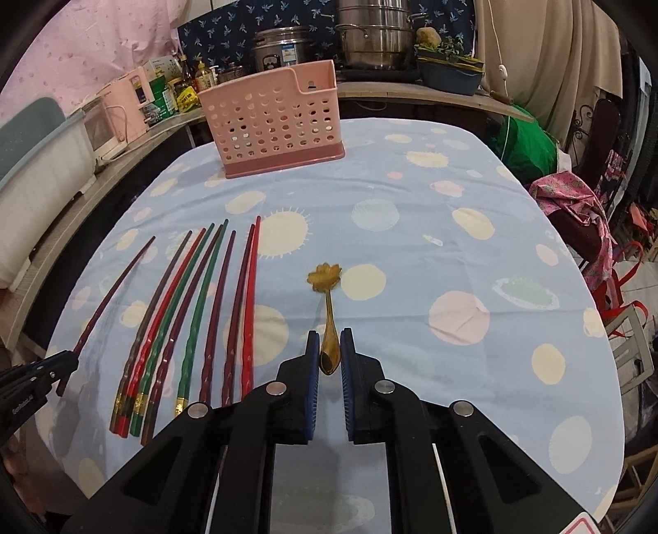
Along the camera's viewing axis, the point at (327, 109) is 28.8 cm out.
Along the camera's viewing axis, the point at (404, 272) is 20.0 cm out.
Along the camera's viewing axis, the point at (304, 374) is 8.8 cm out.
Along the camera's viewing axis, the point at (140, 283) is 23.1 cm out.
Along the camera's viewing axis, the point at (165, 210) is 32.1 cm out.
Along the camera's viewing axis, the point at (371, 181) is 28.8 cm out.
